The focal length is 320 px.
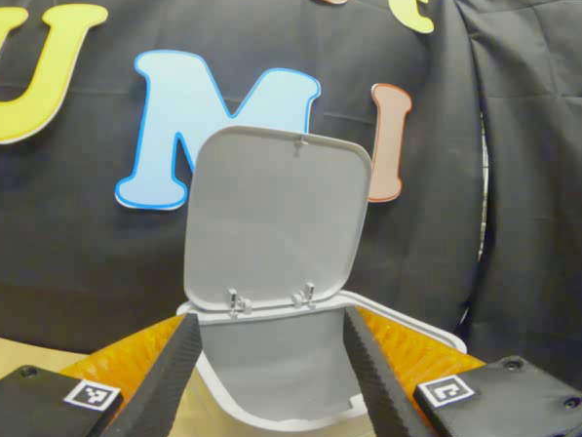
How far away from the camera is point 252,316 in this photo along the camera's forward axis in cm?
35.1

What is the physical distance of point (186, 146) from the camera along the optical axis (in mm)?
548

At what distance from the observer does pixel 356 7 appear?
69.6cm

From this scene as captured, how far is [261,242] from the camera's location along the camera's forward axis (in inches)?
13.45

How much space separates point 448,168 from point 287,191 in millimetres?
780

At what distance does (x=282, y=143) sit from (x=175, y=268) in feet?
1.269

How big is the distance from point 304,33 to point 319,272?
63.5cm

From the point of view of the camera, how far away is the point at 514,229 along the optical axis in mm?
840

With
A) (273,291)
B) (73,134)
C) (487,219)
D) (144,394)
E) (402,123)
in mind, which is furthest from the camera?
(487,219)

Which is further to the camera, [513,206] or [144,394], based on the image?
[513,206]

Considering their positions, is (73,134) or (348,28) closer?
(73,134)

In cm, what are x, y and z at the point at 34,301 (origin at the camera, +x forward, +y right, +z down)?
(46.2, -51.5, 22.2)

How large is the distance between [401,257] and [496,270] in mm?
372

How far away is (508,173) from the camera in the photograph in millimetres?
870

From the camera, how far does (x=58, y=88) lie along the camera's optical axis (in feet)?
1.392

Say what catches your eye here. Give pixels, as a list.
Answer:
- bin (279,403)

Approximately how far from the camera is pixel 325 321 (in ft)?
1.320

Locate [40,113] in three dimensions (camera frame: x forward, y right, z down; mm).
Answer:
(419, -477, -210)
